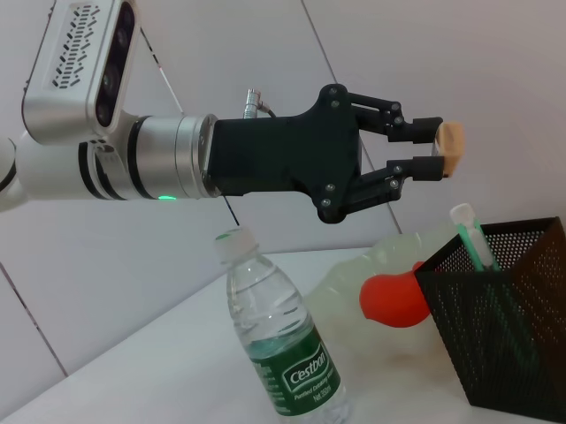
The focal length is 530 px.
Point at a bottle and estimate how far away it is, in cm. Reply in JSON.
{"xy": [274, 326], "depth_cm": 40.9}
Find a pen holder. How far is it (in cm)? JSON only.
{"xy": [500, 321], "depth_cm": 33.3}
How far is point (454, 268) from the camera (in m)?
0.390
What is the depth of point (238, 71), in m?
0.868
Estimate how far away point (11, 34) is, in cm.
87.1
